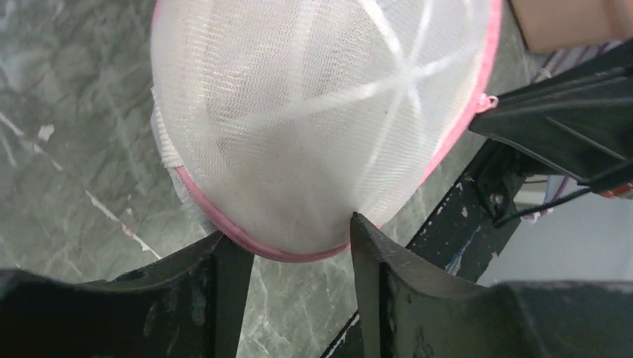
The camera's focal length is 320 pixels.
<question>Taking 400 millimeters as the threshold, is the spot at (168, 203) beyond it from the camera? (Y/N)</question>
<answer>N</answer>
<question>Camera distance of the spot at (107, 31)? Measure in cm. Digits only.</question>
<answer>19</answer>
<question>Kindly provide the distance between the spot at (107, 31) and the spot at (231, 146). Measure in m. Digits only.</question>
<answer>0.15</answer>
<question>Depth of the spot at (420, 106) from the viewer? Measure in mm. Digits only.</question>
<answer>131</answer>
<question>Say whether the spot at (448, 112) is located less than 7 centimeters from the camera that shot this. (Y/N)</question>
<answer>N</answer>
